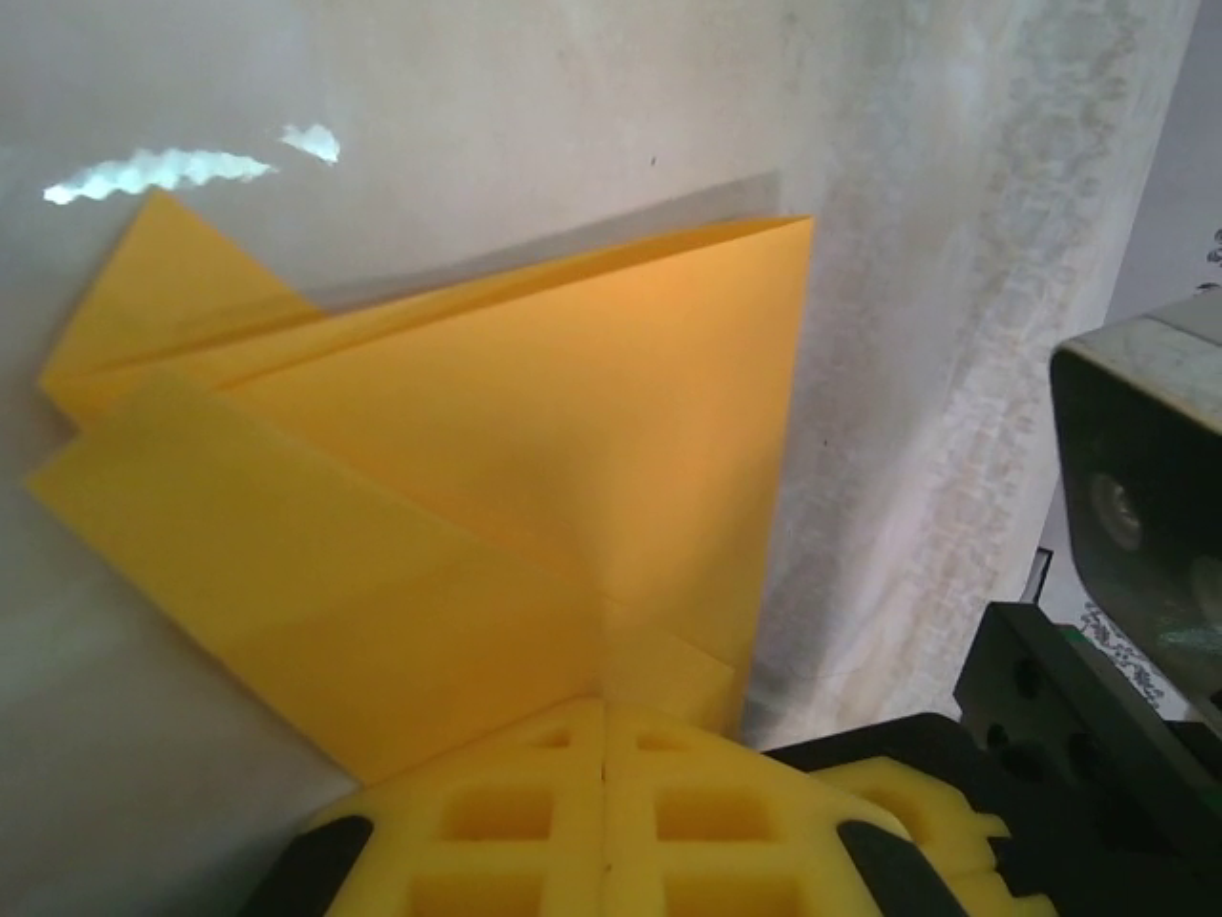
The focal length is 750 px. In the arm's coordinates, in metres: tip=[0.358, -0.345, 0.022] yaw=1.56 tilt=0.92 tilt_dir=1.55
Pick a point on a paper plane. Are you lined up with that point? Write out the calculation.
Paper plane: at (573, 421)
Going straight down, the gripper lands at: (579, 724)
Error right in the picture ≈ -0.003 m
Error up in the picture ≈ 0.044 m
Picture right, in the arm's axes = (cos(yaw), sin(yaw)) = (cos(1.56), sin(1.56)) = (0.011, 1.000)
Picture up, in the arm's axes = (-sin(yaw), cos(yaw)) = (-1.000, 0.011)
Move = error right × picture right + error up × picture up = -0.003 × (0.011, 1.000) + 0.044 × (-1.000, 0.011) = (-0.044, -0.003) m
Target = tip + move = (0.358, -0.345) + (-0.044, -0.003) = (0.314, -0.348) m
Length of the move = √((-0.044)² + (-0.003)²) = 0.044 m
Lined up (within 0.02 m)? 0.044 ≥ 0.02, so no
